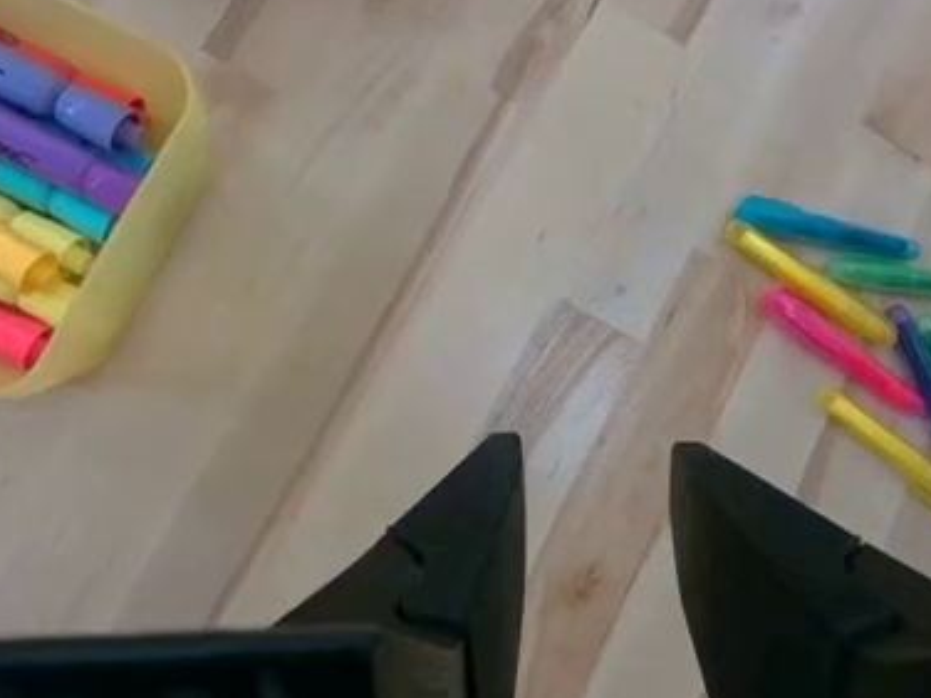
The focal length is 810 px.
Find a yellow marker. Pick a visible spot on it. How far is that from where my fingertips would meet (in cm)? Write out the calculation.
Where the fingertips would meet: pixel (608, 474), depth ≈ 11.0 cm
Yellow marker: pixel (805, 280), depth ≈ 34.5 cm
Ahead = object depth - fingertip depth = 34.5 - 11.0 = 23.5 cm
Right of the fingertips ≈ 10.7 cm
Down from the fingertips ≈ -4.2 cm
Straight-line distance = √(ahead² + right² + down²) = √(23.5² + 10.7² + (-4.2)²) = 26.2 cm
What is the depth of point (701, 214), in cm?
34.9
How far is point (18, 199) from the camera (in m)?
0.292
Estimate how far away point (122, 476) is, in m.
0.302
